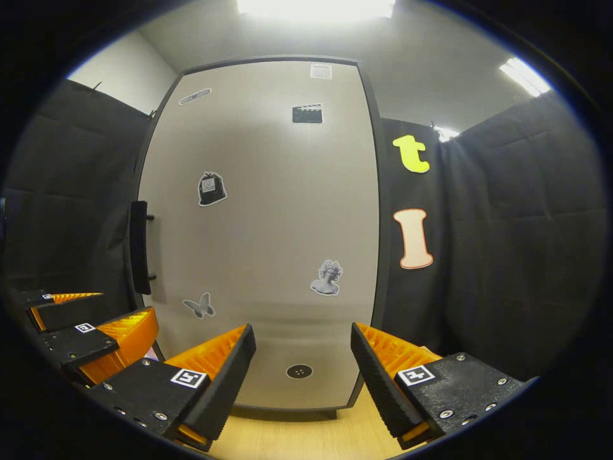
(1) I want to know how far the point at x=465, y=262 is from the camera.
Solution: About 23.0 in.
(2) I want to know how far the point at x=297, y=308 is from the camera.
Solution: About 10.0 in.
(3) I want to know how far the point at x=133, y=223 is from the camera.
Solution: About 8.2 in.
